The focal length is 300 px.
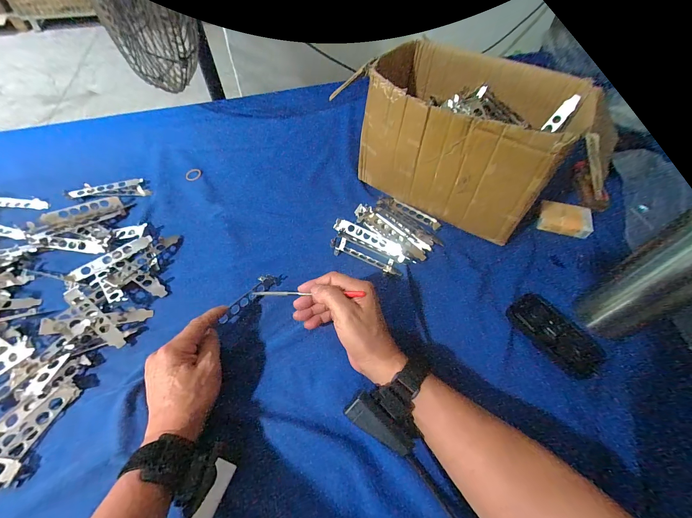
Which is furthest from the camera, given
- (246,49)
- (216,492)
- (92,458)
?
(246,49)

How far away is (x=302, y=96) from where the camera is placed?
2.564 feet

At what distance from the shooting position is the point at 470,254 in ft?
1.589

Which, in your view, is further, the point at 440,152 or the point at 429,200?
the point at 429,200

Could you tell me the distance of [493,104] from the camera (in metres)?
0.475

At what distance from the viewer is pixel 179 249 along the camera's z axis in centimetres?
48.1

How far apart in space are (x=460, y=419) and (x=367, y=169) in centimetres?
41.6

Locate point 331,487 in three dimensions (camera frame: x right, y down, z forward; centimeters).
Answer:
(-1.4, 23.6, 30.7)

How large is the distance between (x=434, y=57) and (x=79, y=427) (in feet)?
2.386

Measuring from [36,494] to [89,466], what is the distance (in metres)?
0.051

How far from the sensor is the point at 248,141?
66.5 centimetres

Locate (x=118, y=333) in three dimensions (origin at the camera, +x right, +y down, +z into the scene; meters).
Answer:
(-0.298, 0.098, 0.390)

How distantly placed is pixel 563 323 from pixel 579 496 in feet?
0.698

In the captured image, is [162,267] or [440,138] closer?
[440,138]

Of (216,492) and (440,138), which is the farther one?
(440,138)

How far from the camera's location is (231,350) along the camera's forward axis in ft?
1.230

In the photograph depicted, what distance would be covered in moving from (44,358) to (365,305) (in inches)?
15.44

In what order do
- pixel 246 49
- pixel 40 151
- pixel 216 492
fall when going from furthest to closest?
pixel 246 49 > pixel 40 151 > pixel 216 492

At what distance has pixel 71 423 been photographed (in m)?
0.329

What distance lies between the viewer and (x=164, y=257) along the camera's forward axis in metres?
0.469

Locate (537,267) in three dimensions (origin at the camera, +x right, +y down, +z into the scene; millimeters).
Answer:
(314, 14, 488)

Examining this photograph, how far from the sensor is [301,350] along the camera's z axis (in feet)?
1.260

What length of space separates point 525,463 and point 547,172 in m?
0.322
